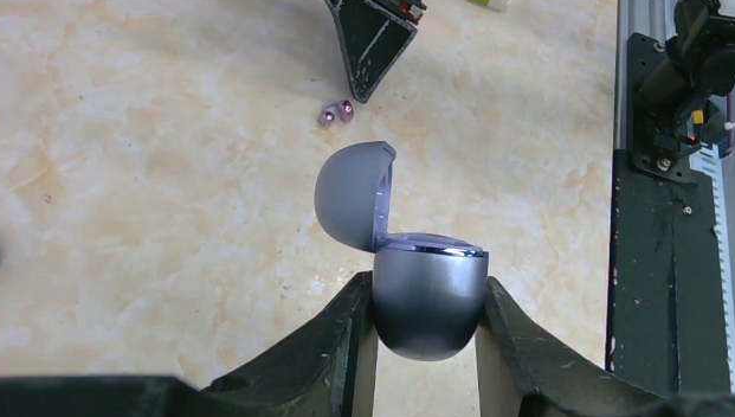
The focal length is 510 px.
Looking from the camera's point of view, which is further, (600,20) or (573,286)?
(600,20)

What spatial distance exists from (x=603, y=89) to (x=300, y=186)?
13.96 inches

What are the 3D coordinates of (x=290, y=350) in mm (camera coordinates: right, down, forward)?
(-13, 25, 91)

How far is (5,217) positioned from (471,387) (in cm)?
34.3

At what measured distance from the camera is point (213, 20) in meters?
0.477

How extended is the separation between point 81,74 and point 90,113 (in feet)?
0.125

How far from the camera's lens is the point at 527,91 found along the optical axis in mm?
516

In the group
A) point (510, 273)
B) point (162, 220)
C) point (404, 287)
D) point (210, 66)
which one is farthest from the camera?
point (210, 66)

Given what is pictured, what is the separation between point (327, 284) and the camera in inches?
15.25

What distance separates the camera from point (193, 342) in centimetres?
35.3

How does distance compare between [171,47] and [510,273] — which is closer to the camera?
[510,273]

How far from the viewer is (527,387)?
69 millimetres

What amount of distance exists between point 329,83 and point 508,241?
21.3 cm

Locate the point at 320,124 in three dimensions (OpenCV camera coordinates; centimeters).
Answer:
(-3.9, -7.1, 44.9)

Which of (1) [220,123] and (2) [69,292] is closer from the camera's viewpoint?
(2) [69,292]

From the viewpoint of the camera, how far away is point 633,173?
49.2cm

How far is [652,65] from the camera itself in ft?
1.852

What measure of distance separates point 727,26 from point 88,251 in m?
0.528

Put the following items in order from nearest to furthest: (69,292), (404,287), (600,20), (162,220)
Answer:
(404,287), (69,292), (162,220), (600,20)

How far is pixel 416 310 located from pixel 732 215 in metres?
0.533

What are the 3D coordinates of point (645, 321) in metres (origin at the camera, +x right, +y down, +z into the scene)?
(0.243, 0.099, 0.420)

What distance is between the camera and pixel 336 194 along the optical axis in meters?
0.119

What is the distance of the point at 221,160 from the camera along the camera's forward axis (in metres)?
0.417
